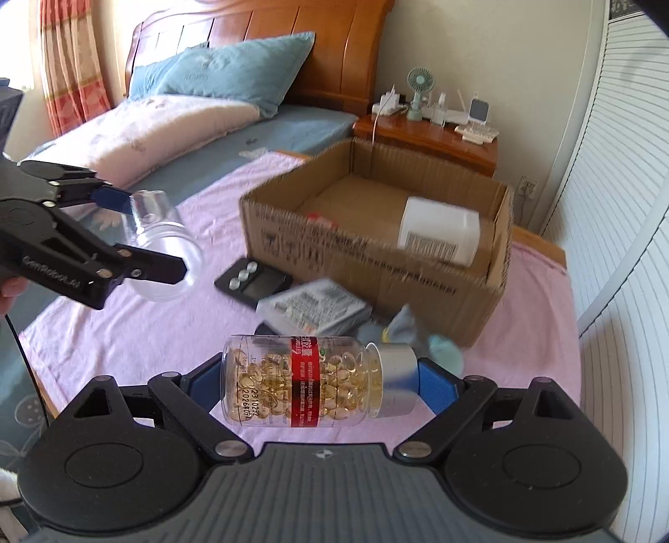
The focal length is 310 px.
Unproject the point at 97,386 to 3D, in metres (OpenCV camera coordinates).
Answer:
(-0.069, 0.030, 0.072)

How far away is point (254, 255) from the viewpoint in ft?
1.08

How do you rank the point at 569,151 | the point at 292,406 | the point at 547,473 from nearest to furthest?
the point at 547,473, the point at 292,406, the point at 569,151

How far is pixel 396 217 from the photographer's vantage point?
38.8 cm

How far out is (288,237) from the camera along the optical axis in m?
0.28

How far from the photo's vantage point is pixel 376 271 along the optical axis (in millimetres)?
255

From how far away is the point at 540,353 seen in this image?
259mm

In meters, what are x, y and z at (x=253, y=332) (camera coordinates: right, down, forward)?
(-0.065, 0.042, 0.275)

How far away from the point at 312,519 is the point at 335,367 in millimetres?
75

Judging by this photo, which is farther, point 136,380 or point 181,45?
point 181,45

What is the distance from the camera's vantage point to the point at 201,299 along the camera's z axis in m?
0.30

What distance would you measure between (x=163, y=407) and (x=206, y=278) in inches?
10.58

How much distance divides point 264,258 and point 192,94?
1.09 m

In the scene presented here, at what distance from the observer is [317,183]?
0.41 meters

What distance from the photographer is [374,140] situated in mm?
916

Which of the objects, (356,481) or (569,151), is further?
(569,151)

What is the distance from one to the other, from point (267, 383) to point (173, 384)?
1.35 inches

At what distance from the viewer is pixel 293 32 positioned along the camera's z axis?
0.95 meters

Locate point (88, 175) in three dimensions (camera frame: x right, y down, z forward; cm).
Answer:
(-18.3, -8.6, 17.7)

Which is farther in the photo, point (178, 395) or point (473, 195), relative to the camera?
point (473, 195)

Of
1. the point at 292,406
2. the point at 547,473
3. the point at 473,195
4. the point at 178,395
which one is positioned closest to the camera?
the point at 547,473

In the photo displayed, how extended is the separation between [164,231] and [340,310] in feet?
0.47

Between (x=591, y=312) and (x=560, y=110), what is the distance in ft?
2.87
